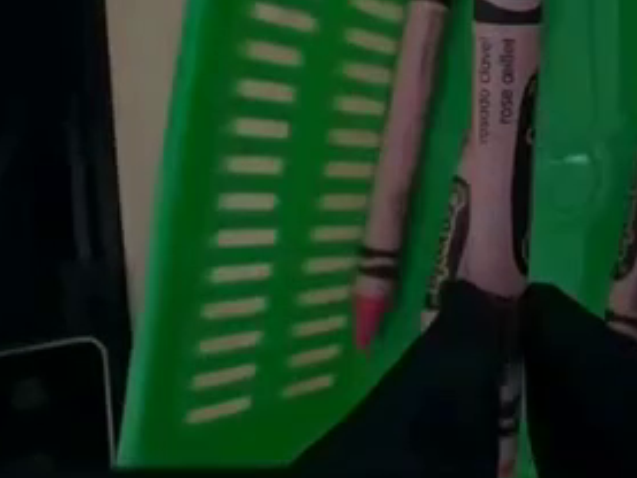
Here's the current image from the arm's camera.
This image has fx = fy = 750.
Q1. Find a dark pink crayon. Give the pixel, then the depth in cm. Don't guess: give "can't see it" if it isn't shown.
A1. (500, 106), 9.2 cm

